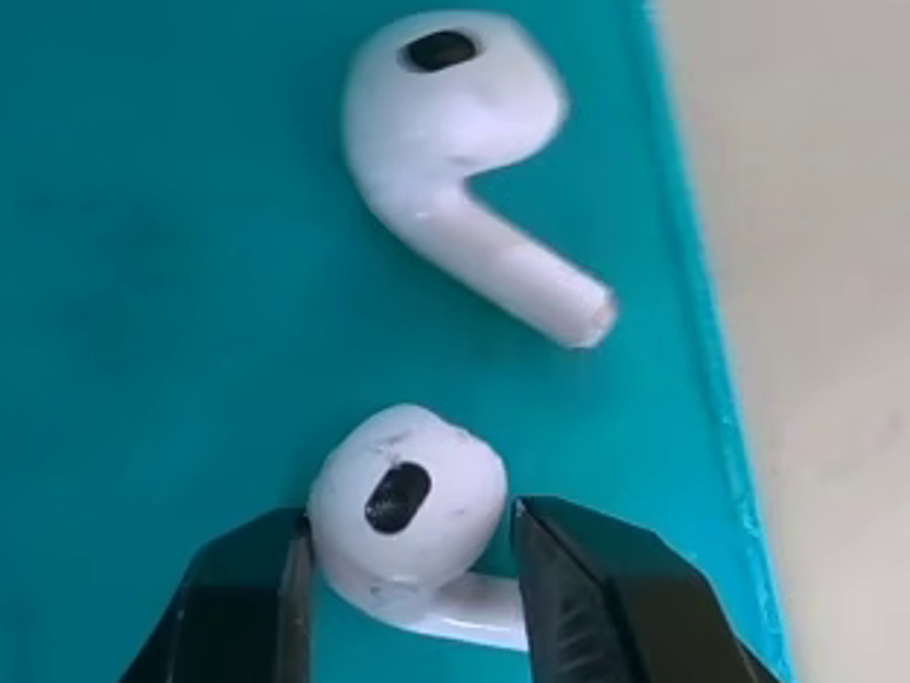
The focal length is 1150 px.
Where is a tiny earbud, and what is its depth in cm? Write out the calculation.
Pixel: (406, 503)
Edge pixels: (396, 406), (423, 633)
Size in the image = sqrt((423 - 396)**2 + (633 - 406)**2) = 229 px
True size ~ 2.0 cm
Depth = focal length * true size / size in the image = 1150 * 2.0 / 229 = 10.0 cm
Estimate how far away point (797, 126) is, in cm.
11.4
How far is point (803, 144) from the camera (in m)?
0.114
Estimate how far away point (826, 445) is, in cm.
11.9
